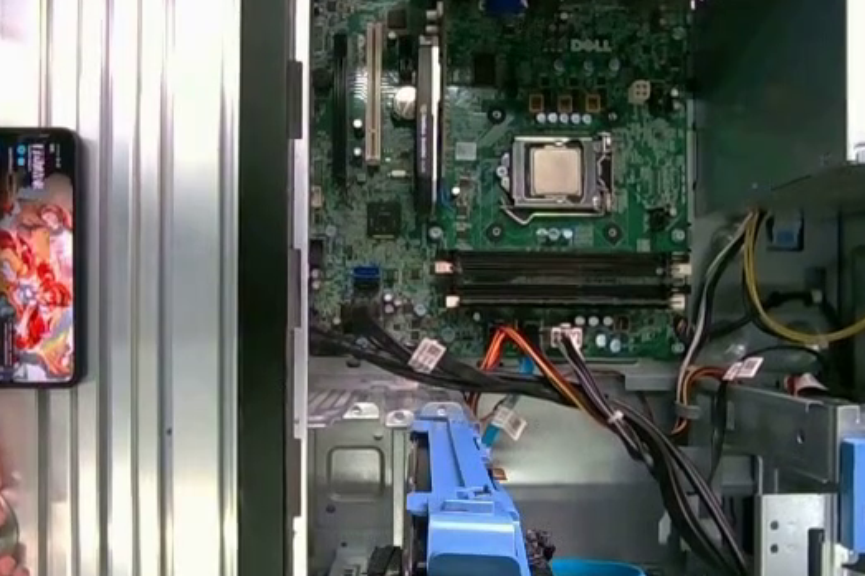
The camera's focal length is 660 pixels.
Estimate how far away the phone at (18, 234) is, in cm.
41.9
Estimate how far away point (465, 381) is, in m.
0.353
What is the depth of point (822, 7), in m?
0.296
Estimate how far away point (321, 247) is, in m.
0.407
